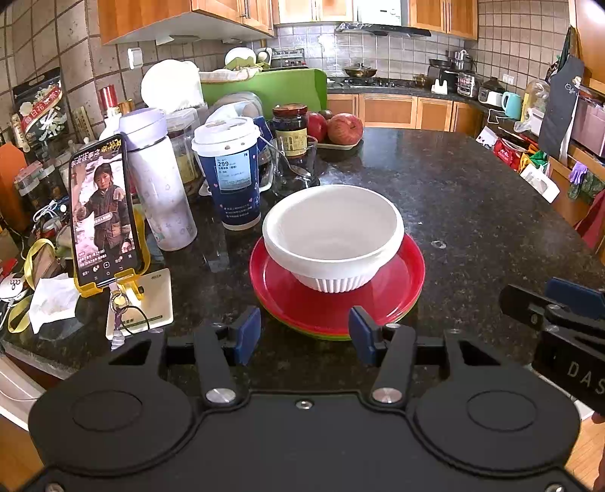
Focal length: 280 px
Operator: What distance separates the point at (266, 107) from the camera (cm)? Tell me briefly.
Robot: Close to 73.0 cm.
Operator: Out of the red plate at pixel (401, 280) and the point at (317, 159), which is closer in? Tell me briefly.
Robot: I'd say the red plate at pixel (401, 280).
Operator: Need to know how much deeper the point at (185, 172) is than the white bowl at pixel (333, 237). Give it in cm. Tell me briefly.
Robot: Around 15.4 cm deeper.
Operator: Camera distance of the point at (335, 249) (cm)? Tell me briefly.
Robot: The camera is 29.6 cm from the point at (335, 249).
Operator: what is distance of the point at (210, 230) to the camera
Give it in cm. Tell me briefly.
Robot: 40.6 cm or so.
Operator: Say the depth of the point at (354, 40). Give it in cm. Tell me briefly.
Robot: Depth: 243.0 cm.
